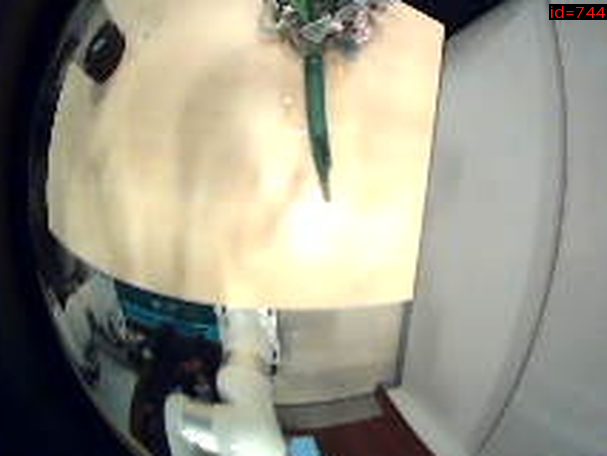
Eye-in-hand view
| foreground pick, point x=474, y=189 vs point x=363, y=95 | point x=363, y=95 |
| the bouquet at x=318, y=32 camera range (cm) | 27 |
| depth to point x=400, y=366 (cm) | 128 |
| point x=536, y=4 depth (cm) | 17 |
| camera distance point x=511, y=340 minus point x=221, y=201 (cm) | 8 |
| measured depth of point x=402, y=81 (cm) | 37 |
